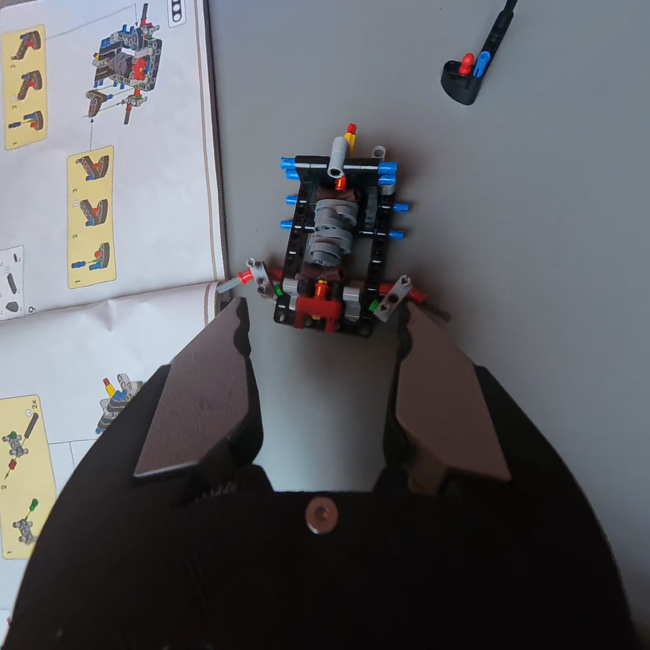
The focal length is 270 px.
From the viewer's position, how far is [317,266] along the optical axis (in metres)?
0.139

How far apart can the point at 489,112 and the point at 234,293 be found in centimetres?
18.1

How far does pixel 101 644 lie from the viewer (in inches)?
1.45

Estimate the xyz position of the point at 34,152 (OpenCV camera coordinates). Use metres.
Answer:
(-0.222, -0.132, 0.209)

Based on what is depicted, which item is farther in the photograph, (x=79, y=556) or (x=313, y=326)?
(x=313, y=326)

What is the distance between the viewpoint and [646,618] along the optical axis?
12.0 centimetres

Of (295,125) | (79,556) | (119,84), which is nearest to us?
(79,556)

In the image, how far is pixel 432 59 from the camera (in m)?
0.162

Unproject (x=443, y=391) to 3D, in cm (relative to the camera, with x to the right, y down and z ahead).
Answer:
(3.5, 1.9, 8.0)

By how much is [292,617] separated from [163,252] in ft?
0.639

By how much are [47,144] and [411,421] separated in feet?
1.034

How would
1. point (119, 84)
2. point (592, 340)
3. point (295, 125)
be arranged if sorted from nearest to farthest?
point (592, 340) < point (295, 125) < point (119, 84)

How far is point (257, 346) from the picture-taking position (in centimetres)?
16.6

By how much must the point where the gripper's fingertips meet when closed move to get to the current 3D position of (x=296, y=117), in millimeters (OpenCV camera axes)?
(-18, -118, 24)

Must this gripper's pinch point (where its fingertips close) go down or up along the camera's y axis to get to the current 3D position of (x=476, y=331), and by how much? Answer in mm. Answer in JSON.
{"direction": "down", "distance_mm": 18}

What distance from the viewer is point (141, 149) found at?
0.190 m

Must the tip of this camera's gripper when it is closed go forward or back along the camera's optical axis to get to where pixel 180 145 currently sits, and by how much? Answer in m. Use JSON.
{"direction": "forward", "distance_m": 0.032}

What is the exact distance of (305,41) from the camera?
0.588 ft

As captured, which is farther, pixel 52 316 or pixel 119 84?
pixel 119 84

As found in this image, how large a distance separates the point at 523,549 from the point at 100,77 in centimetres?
34.2

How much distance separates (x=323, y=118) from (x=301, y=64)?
4.3cm

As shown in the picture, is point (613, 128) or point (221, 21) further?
point (221, 21)

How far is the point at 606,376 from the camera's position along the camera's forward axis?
0.132 m

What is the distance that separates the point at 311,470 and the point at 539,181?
20.0cm

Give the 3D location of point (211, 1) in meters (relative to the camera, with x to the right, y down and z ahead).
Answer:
(-0.082, -0.234, 0.197)

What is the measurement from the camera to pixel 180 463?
0.062m

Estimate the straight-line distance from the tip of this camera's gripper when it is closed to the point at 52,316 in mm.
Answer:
179
